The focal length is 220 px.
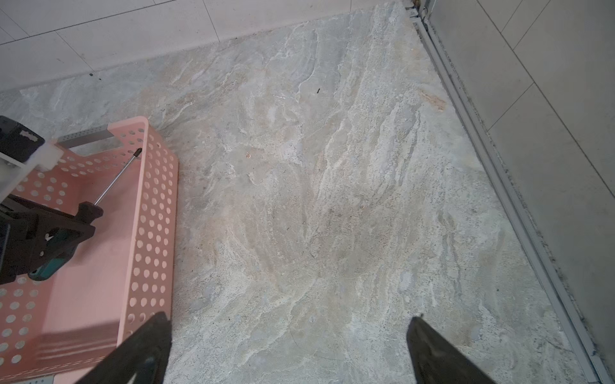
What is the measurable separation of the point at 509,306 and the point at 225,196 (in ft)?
1.233

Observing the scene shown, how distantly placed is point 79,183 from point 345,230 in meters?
0.455

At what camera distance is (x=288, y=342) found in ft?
0.837

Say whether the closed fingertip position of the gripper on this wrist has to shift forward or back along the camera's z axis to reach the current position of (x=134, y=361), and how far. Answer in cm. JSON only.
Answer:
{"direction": "back", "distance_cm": 2.8}

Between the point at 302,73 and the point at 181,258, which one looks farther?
the point at 302,73

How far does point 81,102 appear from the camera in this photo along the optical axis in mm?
468

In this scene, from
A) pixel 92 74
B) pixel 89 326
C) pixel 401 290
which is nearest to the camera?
pixel 401 290

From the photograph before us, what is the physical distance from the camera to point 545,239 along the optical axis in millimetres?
279

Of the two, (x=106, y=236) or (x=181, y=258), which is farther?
(x=106, y=236)

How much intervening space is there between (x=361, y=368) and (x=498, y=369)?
13.7cm

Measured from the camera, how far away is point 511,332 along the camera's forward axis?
22.9cm

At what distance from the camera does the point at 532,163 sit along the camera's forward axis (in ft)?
0.967

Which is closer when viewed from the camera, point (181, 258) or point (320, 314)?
point (320, 314)

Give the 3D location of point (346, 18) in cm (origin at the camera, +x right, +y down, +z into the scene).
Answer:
(9.6, -34.8, 43.6)

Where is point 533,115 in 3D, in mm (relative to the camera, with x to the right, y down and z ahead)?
(311, -108, 286)

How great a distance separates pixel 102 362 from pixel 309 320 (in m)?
0.226

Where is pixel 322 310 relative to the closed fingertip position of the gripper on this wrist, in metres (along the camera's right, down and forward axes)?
(0.030, 0.072, 0.167)

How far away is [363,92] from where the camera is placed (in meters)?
0.365

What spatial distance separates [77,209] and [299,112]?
404 mm

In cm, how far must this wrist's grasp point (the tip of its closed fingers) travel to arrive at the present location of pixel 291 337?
19.1

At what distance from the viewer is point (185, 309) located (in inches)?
11.22

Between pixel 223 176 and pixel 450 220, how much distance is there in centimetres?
32.9

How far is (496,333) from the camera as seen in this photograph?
0.231m

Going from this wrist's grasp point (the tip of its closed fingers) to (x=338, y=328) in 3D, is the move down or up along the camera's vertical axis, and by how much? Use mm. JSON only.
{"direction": "down", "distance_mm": 88}

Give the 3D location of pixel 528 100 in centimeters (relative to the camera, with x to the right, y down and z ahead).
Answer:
(30.9, -12.8, 29.0)

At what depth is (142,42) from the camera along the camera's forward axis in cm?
47.5

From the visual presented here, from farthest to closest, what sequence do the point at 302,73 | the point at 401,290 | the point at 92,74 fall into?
the point at 92,74 → the point at 302,73 → the point at 401,290
